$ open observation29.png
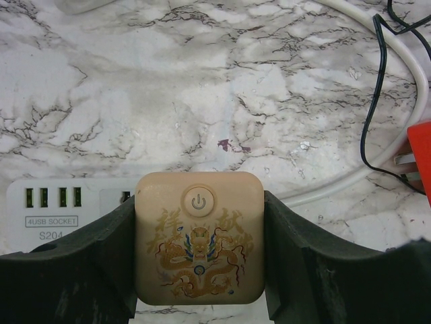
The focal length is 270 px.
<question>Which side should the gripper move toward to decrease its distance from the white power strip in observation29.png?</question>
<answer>left</answer>
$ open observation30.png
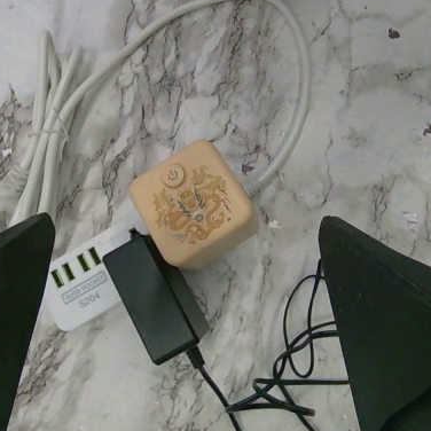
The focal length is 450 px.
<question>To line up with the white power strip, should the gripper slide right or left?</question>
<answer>left</answer>
